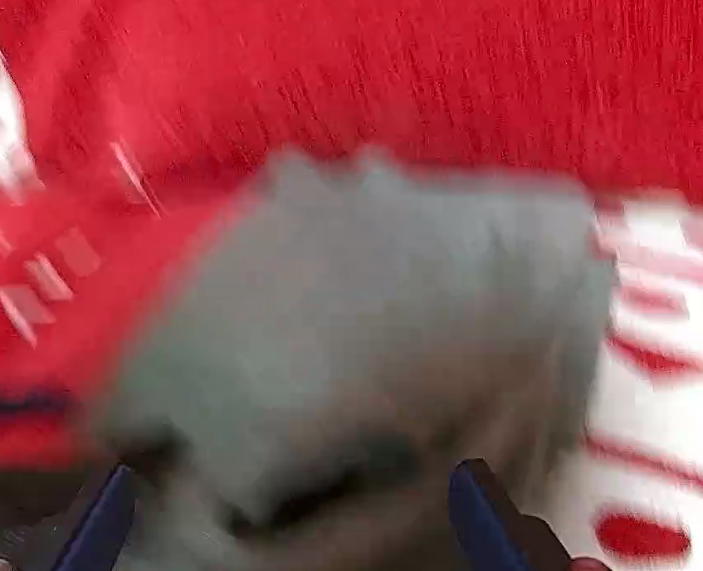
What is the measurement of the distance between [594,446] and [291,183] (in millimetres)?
245

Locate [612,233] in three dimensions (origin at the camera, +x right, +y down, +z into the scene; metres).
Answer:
(0.166, -0.036, 0.295)

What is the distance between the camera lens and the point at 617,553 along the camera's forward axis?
16.1 centimetres

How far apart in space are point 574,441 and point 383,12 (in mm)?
246

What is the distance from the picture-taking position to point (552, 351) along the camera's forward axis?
0.720ft

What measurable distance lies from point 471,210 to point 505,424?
128 millimetres

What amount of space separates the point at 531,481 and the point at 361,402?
0.08 m

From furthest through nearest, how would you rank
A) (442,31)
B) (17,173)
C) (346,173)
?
(17,173), (346,173), (442,31)

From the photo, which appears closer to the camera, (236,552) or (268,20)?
(236,552)

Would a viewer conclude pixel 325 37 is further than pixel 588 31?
Yes

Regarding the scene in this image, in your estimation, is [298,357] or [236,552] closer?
[236,552]

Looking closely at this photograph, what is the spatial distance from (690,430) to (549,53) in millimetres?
198

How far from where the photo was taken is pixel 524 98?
26.1cm

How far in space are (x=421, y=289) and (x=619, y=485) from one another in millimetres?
125

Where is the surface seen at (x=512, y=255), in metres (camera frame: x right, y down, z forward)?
(0.080, -0.016, 0.246)

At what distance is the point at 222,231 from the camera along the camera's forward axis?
299 millimetres

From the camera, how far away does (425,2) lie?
0.844 feet

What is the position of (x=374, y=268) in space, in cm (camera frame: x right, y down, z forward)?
(1.1, -0.8, 24.9)

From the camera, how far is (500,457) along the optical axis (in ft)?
0.62

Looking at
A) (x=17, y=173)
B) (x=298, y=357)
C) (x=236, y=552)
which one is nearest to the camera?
(x=236, y=552)

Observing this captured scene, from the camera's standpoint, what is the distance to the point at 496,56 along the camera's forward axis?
25.5 cm

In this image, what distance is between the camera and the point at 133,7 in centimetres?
34.1

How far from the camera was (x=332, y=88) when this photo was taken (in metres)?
0.31
